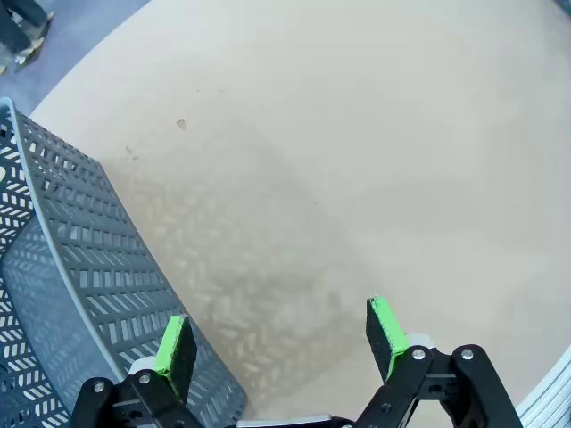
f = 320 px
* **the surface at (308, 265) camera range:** 248 mm
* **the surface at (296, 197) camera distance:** 255 mm
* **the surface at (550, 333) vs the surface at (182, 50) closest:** the surface at (550, 333)
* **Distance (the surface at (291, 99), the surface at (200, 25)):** 141 mm
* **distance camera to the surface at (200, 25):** 291 mm
